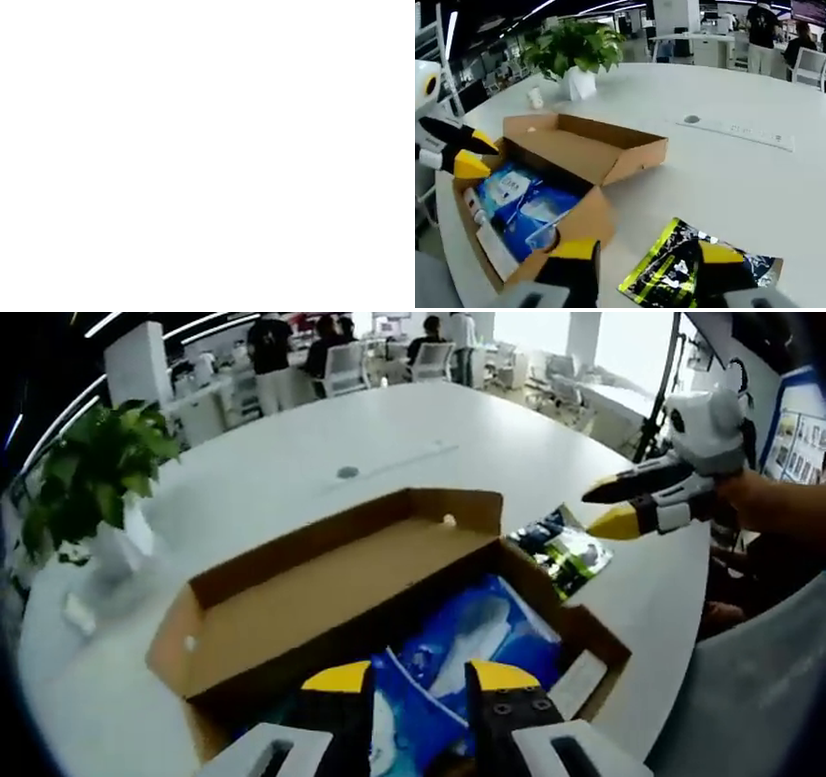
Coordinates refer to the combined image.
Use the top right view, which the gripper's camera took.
Q: The spot at pixel (546, 70) or the spot at pixel (733, 220): which one is nearer the camera?
Options: the spot at pixel (546, 70) | the spot at pixel (733, 220)
A: the spot at pixel (733, 220)
Q: Give me the direct distance from the green potted plant at (573, 55) to the spot at pixel (546, 70).
Options: 12.5 cm | 21.6 cm | 7.2 cm
A: 12.5 cm
Q: From the camera's point of view, which is nearer: the green potted plant at (573, 55) or the spot at pixel (511, 246)?
Options: the green potted plant at (573, 55) | the spot at pixel (511, 246)
A: the spot at pixel (511, 246)
Q: Depth to the spot at pixel (707, 128), please.
Options: 25.5 cm | 40.9 cm | 15.9 cm
A: 40.9 cm
Q: Out of the spot at pixel (493, 85) and the spot at pixel (622, 215), which is closer in?
Options: the spot at pixel (493, 85) | the spot at pixel (622, 215)
A: the spot at pixel (622, 215)
Q: How far is the spot at pixel (567, 27) from me, looking through this camera?
Options: 88.1 cm | 19.5 cm | 32.3 cm | 53.3 cm
A: 53.3 cm
Q: The spot at pixel (567, 27) from the spot at pixel (511, 246), distance?
Options: 107.6 cm | 62.2 cm
A: 62.2 cm
